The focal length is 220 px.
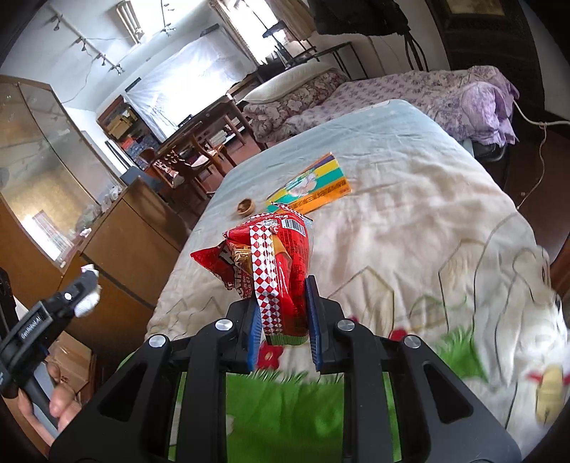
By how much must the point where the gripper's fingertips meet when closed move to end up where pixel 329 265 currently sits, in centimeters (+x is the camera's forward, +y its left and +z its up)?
(6.3, -3.8, 0.3)

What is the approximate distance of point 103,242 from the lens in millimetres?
638

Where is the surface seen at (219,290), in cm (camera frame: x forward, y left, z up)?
(25.0, 8.0, -7.5)

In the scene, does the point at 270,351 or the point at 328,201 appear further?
the point at 328,201

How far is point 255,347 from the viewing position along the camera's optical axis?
0.075 meters

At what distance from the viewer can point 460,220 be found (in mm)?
140

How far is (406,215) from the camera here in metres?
0.179

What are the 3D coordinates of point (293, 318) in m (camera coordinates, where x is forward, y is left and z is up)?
(0.100, -0.003, -0.044)

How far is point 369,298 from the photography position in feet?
0.495

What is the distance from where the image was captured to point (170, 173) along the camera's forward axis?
1536 mm

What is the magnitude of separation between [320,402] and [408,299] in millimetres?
94

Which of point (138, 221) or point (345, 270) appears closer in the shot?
point (345, 270)

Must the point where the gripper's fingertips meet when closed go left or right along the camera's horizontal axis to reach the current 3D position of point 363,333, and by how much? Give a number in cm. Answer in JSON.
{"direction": "right", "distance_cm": 2.7}

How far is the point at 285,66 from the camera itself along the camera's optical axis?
7.957ft

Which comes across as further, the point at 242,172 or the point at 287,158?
the point at 242,172

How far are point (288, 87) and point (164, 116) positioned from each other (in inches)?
99.51

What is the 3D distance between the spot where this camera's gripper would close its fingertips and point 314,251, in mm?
89

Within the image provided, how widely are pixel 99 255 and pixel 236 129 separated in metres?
2.669

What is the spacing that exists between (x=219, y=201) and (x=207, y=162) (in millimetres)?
1093

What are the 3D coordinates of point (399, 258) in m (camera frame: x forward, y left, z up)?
(0.158, -0.090, -0.024)

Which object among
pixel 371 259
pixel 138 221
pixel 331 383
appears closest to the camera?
pixel 331 383

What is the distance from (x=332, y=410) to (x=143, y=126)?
408.0 centimetres

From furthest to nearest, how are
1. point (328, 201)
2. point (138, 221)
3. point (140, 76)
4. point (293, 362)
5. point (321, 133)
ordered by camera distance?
point (140, 76) > point (138, 221) > point (321, 133) > point (328, 201) > point (293, 362)

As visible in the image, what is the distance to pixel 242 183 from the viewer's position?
1.453 ft

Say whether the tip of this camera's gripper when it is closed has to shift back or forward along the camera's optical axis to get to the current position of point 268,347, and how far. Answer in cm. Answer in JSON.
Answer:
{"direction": "forward", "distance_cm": 3.5}

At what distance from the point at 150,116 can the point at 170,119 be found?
0.360 metres

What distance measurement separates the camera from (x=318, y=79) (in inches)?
53.26
